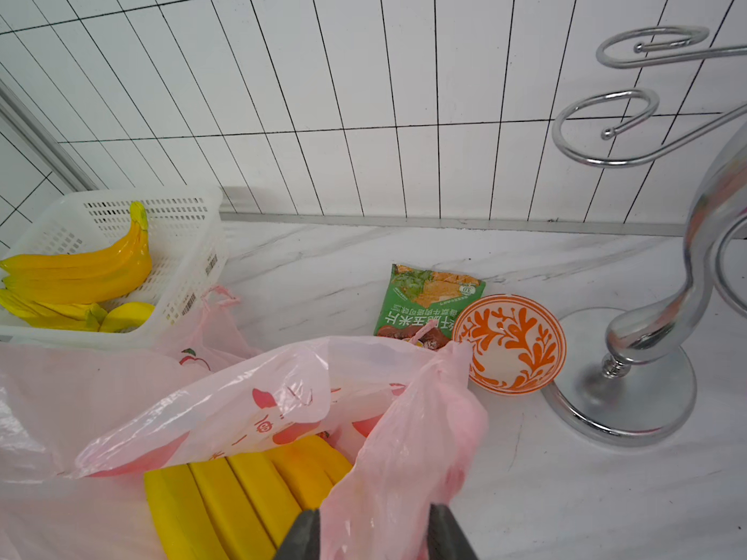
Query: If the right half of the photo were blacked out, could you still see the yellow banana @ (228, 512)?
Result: yes
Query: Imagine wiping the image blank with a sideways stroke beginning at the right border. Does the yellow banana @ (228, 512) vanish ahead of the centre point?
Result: no
